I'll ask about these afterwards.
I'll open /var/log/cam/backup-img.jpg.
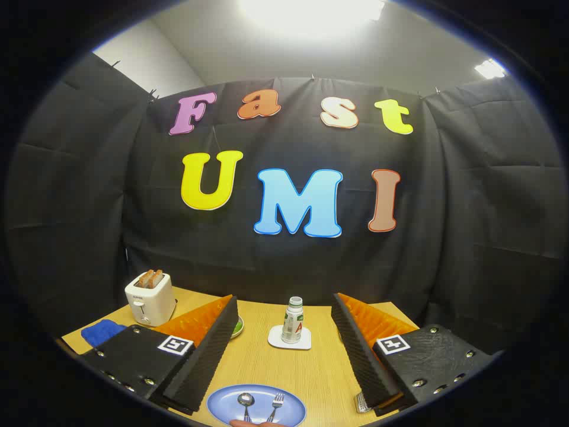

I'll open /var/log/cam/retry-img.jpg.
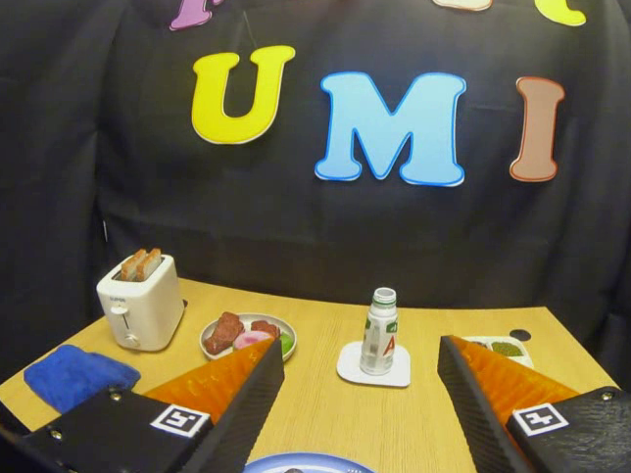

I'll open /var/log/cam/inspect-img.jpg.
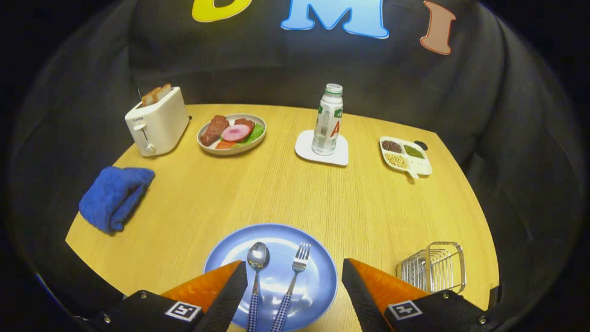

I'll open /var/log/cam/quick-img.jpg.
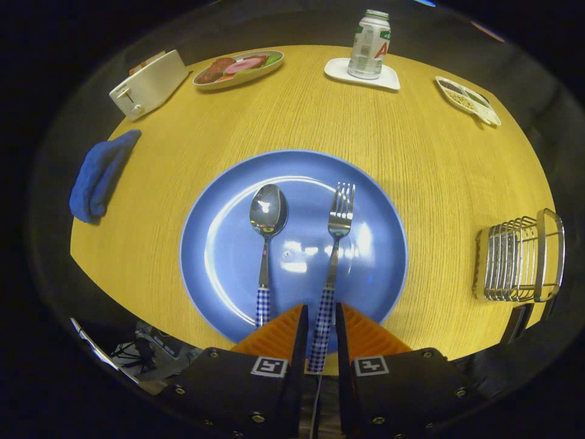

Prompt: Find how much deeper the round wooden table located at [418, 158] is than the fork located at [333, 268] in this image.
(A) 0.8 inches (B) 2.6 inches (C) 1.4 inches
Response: C

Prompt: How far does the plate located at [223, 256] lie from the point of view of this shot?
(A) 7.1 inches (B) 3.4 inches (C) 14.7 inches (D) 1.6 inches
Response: A

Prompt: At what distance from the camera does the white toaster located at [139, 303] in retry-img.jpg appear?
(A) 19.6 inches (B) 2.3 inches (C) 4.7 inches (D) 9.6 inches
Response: A

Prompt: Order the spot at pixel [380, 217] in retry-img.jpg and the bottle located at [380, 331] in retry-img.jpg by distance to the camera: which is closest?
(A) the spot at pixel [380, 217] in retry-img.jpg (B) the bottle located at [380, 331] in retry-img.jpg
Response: B

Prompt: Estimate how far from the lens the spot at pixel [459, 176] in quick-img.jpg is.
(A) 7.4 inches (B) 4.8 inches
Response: A

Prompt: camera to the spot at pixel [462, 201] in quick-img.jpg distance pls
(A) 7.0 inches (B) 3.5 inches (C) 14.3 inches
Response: A

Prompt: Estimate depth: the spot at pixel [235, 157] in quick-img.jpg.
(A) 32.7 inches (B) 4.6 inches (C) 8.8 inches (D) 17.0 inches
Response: C

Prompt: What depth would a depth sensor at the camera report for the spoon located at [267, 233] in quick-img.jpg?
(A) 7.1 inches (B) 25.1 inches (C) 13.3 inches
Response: A

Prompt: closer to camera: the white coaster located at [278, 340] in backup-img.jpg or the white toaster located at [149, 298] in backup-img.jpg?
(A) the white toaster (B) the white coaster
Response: A

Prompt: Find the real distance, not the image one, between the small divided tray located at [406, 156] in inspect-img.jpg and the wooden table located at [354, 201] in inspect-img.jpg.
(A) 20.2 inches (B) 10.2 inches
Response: B

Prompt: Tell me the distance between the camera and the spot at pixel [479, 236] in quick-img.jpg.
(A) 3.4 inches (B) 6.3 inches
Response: B

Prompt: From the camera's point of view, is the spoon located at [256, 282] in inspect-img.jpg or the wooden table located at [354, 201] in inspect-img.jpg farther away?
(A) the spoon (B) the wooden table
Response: B

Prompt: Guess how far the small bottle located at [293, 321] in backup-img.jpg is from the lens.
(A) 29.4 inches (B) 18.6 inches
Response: B

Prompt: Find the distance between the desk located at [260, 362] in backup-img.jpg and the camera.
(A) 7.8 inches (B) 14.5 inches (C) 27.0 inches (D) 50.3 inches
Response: B

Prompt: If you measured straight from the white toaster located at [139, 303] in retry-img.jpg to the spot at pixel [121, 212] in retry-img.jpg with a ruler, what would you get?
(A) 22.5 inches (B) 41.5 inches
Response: A

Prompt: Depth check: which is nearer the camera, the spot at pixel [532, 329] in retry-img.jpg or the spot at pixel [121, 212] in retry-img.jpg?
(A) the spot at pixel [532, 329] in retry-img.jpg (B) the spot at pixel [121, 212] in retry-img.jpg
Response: A

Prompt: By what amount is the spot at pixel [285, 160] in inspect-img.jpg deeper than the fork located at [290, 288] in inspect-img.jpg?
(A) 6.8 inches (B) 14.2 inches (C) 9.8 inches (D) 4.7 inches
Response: C

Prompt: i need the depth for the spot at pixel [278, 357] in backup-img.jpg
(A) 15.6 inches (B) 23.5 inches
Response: A

